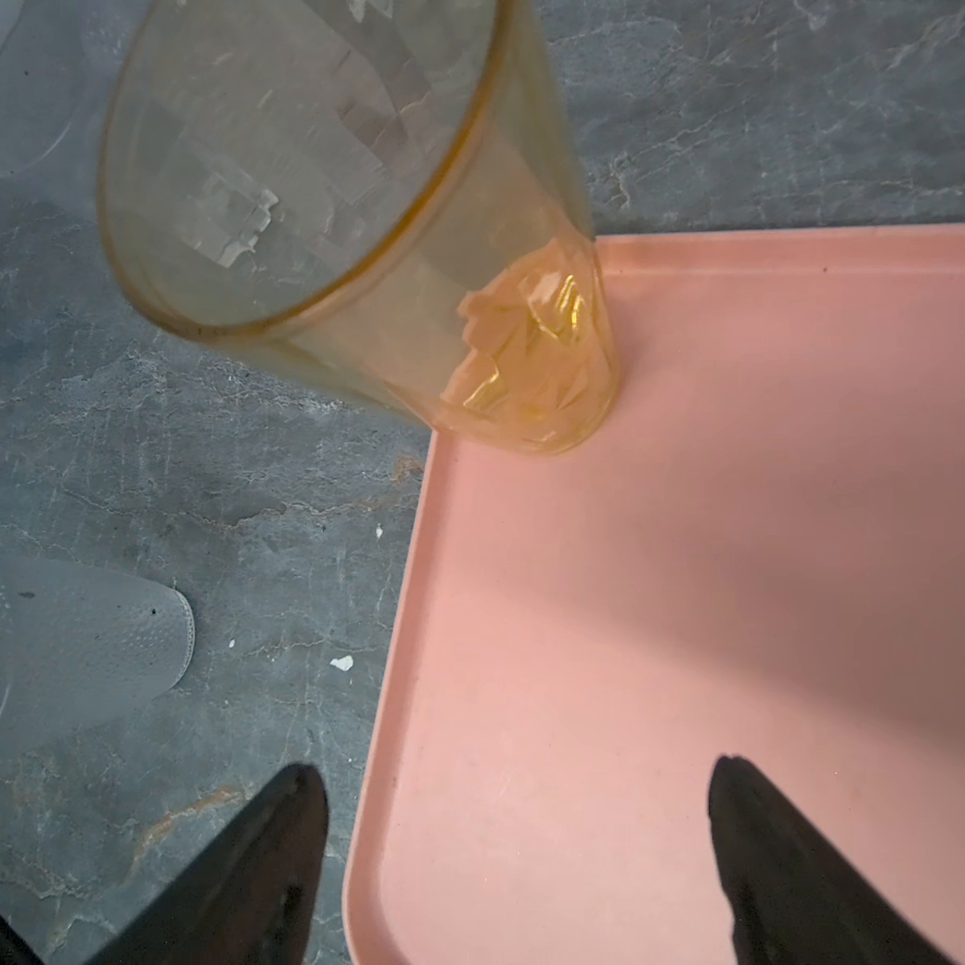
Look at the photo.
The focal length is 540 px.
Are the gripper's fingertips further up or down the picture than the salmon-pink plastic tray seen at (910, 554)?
down
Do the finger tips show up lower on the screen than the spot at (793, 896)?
no
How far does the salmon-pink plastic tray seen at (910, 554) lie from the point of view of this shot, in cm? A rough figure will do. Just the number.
16
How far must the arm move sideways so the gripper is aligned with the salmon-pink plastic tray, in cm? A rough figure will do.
12 right
